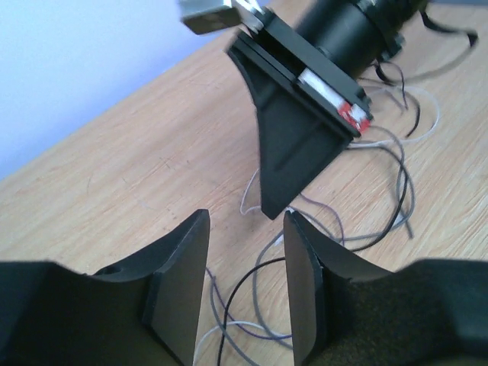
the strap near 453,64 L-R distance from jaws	292 millimeters to the right
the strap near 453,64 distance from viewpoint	403 millimeters
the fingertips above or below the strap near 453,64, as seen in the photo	below
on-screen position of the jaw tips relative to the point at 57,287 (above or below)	above
